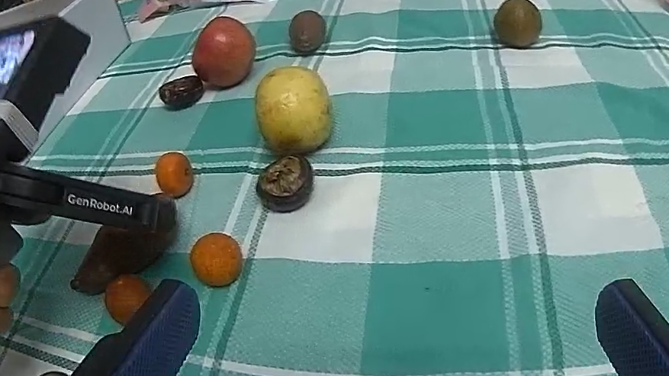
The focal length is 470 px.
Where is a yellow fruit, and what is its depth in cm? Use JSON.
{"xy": [292, 95], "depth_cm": 31.2}
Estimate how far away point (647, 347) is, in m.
0.08
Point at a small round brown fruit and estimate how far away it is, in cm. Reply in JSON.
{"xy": [516, 23], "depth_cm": 42.4}
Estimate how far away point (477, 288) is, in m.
0.24
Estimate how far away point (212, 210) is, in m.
0.31
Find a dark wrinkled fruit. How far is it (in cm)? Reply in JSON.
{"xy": [283, 185], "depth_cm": 29.3}
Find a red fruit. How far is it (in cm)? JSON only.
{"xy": [224, 50], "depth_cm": 40.4}
